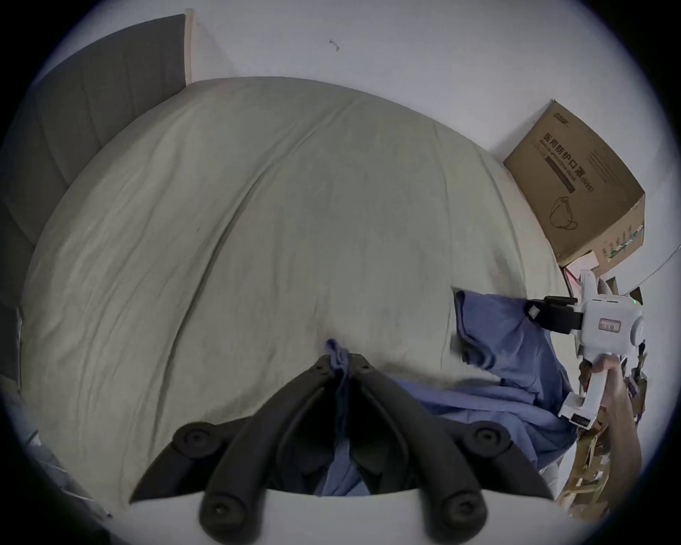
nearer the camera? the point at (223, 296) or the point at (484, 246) the point at (223, 296)
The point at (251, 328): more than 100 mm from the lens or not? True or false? true
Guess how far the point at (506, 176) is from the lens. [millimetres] 594 mm
